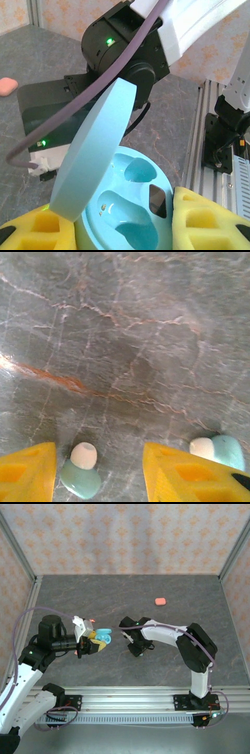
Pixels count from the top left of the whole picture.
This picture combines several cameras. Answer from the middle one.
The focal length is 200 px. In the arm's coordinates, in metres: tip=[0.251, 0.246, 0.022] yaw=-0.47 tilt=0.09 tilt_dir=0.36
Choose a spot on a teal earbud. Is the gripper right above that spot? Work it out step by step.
Teal earbud: at (80, 473)
Where the gripper would land: (99, 441)
Gap right in the image ≈ -0.009 m
Gap up in the image ≈ -0.013 m
Image right, in the arm's axes = (cos(yaw), sin(yaw)) = (cos(-0.47), sin(-0.47)) = (0.892, -0.453)
Image up, in the arm's axes = (-sin(yaw), cos(yaw)) = (0.453, 0.892)
Move = gap right * image right + gap up * image up = -0.009 * (0.892, -0.453) + (-0.013) * (0.453, 0.892) = (-0.014, -0.008) m
Target = tip + move = (0.251, 0.246) + (-0.014, -0.008) = (0.237, 0.238) m
Length of the move = sqrt((-0.014)^2 + (-0.008)^2) = 0.016 m
Lined up (within 0.02 m)? 0.016 < 0.02, so yes
